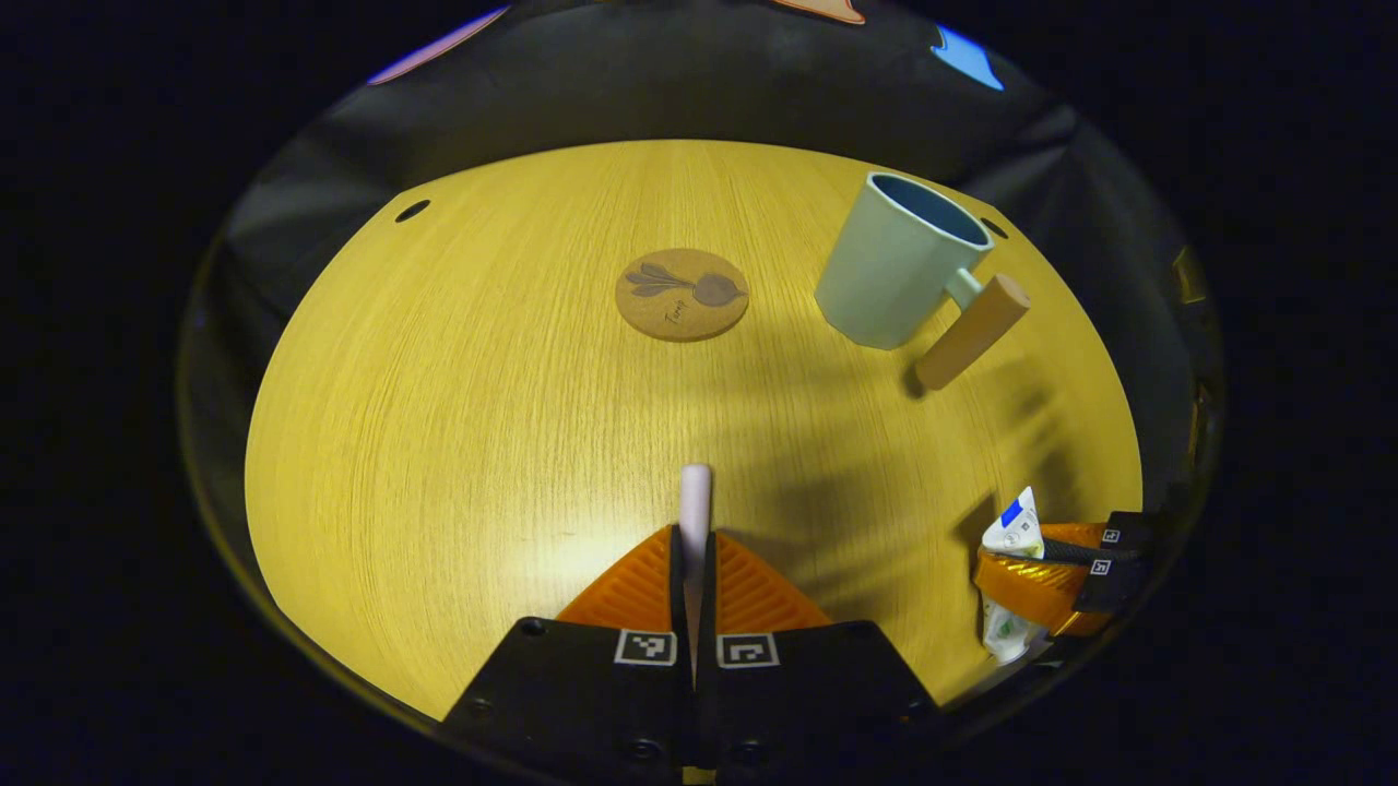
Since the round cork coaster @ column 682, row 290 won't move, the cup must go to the left in the image to meet it.
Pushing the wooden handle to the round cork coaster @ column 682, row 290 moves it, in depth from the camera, farther
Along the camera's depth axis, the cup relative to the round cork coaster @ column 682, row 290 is closer.
